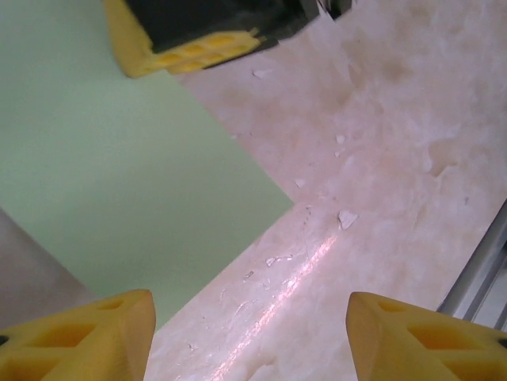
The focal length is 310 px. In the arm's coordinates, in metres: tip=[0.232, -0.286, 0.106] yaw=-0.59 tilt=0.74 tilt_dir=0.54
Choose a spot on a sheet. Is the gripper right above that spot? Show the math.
Sheet: at (119, 175)
Going straight down, the gripper lands at: (192, 282)
Offset right in the picture ≈ -0.042 m
Offset up in the picture ≈ 0.049 m
Picture right, in the arm's axes = (cos(yaw), sin(yaw)) = (cos(-0.59), sin(-0.59)) = (0.831, -0.556)
Picture up, in the arm's axes = (-sin(yaw), cos(yaw)) = (0.556, 0.831)
Move = offset right × picture right + offset up × picture up = -0.042 × (0.831, -0.556) + 0.049 × (0.556, 0.831) = (-0.008, 0.064) m
Goal = tip + move = (0.232, -0.286) + (-0.008, 0.064) = (0.224, -0.222) m
Distance to move = √((-0.008)² + 0.064²) = 0.064 m
Lined up (within 0.02 m)? 0.064 ≥ 0.02, so no
